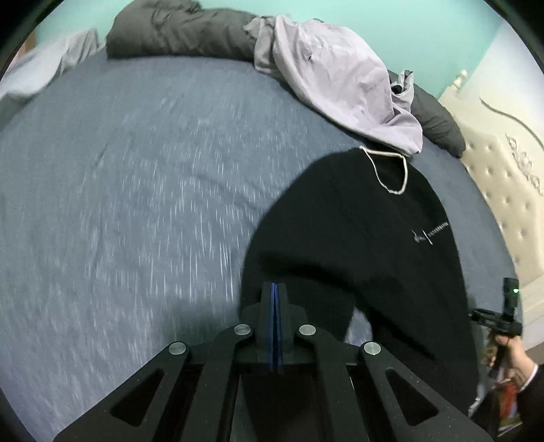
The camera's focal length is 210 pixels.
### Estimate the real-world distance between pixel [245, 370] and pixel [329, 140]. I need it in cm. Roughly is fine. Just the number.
41

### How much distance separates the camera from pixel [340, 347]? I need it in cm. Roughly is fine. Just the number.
7

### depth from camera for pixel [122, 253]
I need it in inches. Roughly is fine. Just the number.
6

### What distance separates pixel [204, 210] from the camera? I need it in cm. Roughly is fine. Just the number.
21

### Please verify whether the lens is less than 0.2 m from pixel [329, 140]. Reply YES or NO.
NO

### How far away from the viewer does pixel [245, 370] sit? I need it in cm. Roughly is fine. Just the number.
6

